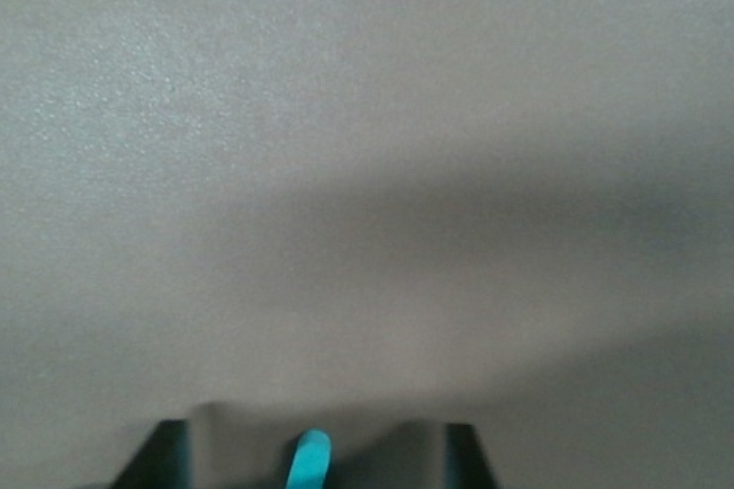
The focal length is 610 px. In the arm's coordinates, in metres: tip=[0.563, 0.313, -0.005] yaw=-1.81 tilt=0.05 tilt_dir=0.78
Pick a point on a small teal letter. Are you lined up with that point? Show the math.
Small teal letter: pixel (309, 488)
Where the gripper would land: (320, 450)
Error right in the picture ≈ -0.002 m
Error up in the picture ≈ -0.007 m
Picture right, in the arm's axes = (cos(yaw), sin(yaw)) = (cos(-1.81), sin(-1.81)) = (-0.237, -0.972)
Picture up, in the arm's axes = (-sin(yaw), cos(yaw)) = (0.972, -0.237)
Move = error right · picture right + error up · picture up = -0.002 · (-0.237, -0.972) + (-0.007) · (0.972, -0.237) = (-0.006, 0.004) m
Goal = tip + move = (0.563, 0.313) + (-0.006, 0.004) = (0.557, 0.317) m
Distance to move = √((-0.006)² + 0.004²) = 0.007 m
Lined up (within 0.02 m)? 0.007 < 0.02, so yes
